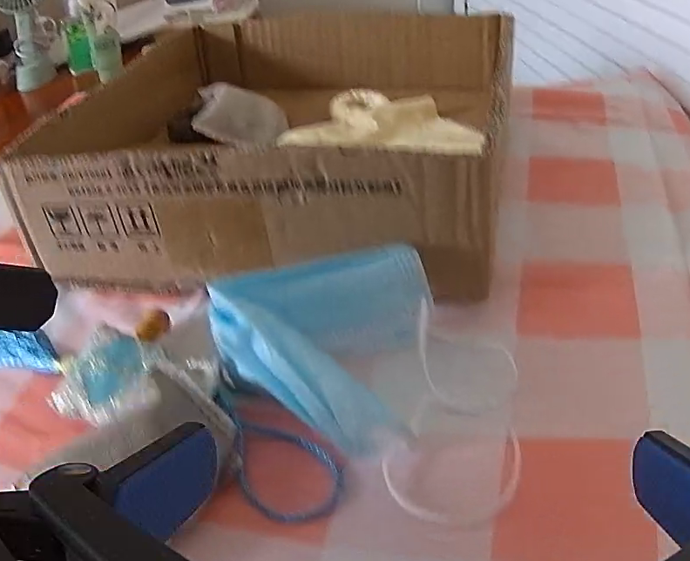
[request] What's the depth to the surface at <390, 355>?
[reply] Looks like 27.3 cm.
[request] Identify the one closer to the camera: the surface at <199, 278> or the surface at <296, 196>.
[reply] The surface at <296, 196> is nearer the lens.
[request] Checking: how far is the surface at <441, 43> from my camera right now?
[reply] Roughly 44.8 cm.
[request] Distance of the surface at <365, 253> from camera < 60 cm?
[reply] Yes.
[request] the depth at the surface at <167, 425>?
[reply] Approximately 22.7 cm.
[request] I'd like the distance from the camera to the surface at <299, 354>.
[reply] It's 20.6 cm away.
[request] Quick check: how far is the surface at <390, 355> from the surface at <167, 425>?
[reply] My estimate is 9.8 cm.
